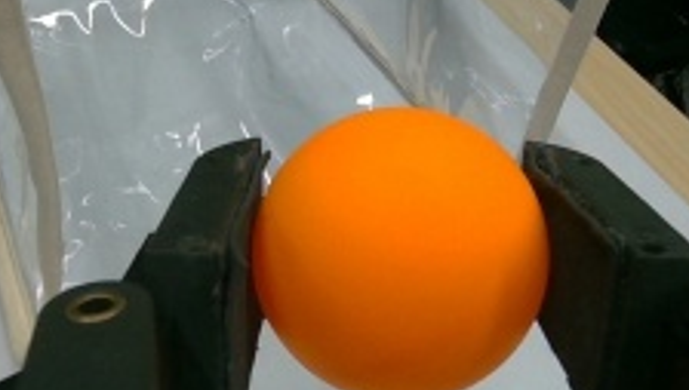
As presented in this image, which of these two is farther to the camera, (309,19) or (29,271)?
(309,19)

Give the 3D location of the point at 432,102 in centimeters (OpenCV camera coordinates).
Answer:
(5.1, -5.5, 39.2)

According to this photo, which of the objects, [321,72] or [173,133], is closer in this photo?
[173,133]

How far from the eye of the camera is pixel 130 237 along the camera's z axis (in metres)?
0.293

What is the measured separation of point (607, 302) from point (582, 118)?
14.39 inches

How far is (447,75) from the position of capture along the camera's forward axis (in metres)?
0.414

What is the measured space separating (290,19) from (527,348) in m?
0.244

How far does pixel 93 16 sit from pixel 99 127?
8.3cm

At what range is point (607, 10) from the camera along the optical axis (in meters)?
1.566

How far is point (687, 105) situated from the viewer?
153.8cm

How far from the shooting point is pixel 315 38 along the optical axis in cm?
41.2

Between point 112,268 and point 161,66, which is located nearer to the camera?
point 112,268

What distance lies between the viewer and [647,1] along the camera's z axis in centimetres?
149.9

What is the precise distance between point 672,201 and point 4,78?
1.156 feet

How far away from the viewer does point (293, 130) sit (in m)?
0.357

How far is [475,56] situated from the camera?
0.436 m

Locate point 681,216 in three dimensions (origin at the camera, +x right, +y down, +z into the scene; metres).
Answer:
(0.188, 0.012, 0.375)

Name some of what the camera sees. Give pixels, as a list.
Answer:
- ball [398, 253]
